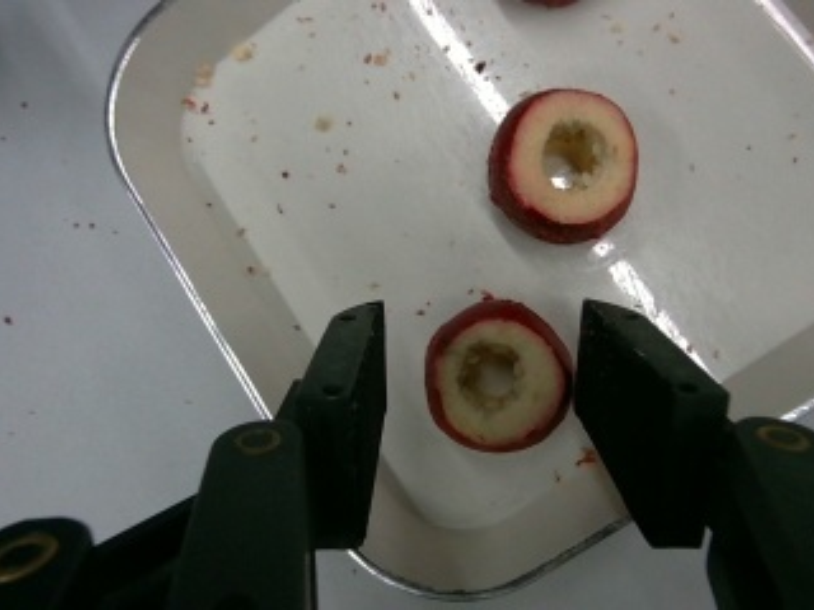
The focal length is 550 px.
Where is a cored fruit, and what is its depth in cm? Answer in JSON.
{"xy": [497, 364], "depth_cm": 11.1}
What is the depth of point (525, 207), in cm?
10.6
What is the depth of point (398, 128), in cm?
13.2
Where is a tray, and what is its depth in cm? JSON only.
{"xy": [306, 113], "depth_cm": 13.7}
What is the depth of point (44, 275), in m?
0.15
